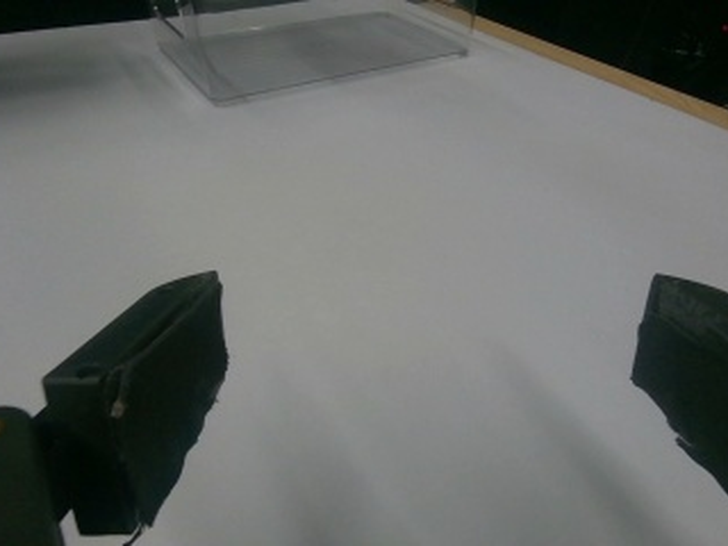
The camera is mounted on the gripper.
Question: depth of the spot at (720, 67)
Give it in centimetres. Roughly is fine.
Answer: 147

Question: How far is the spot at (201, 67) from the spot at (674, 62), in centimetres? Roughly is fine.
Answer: 162

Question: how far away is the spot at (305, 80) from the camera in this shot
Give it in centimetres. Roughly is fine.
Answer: 40

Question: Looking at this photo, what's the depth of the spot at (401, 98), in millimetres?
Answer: 384

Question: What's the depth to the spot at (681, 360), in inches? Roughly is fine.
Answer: 3

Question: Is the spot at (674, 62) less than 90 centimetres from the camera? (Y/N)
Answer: N.

